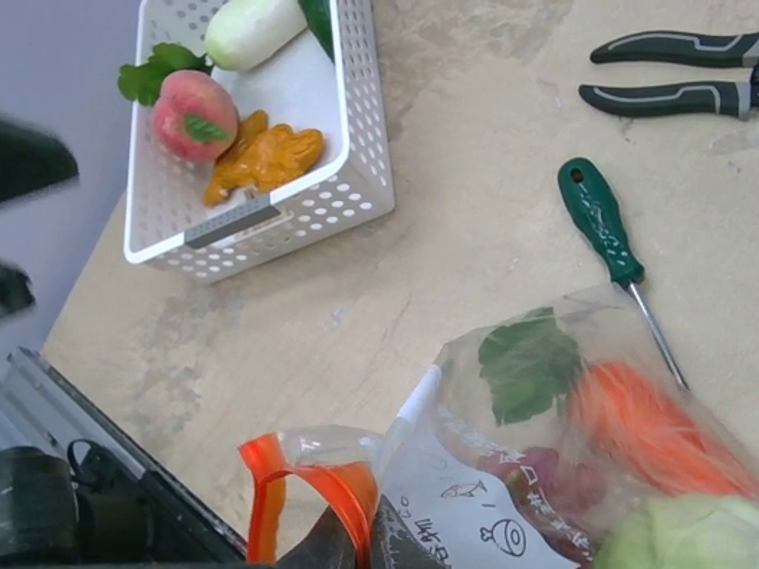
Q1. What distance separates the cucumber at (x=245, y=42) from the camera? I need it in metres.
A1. 0.553 m

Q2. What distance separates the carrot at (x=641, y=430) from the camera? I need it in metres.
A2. 0.304 m

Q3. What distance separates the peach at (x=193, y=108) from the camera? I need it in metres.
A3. 0.503 m

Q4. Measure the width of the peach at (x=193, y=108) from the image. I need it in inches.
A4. 2.8 in

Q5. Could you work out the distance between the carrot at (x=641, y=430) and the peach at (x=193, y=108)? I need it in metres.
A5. 0.414 m

